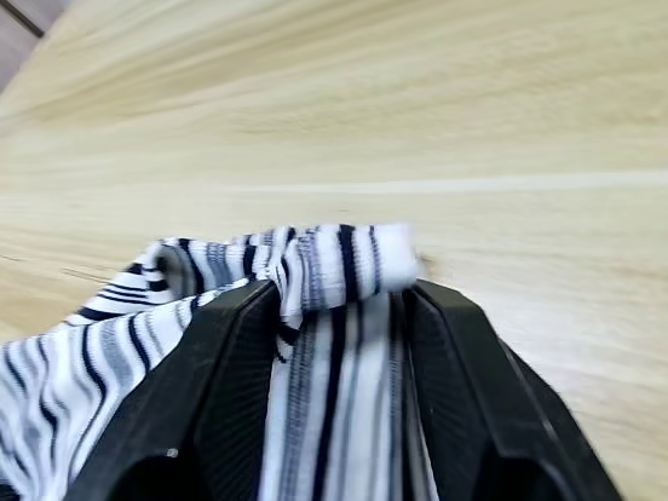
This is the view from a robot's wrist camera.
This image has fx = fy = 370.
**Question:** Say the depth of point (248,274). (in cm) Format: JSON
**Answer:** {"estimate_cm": 12.3}

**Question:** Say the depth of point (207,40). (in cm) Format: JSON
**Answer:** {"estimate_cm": 25.8}

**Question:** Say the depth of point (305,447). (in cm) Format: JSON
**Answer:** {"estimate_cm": 8.9}

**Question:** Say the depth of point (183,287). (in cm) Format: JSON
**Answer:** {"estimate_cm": 13.8}

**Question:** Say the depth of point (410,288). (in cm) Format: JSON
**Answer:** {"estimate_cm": 9.0}

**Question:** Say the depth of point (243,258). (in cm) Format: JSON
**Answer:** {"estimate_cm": 12.4}

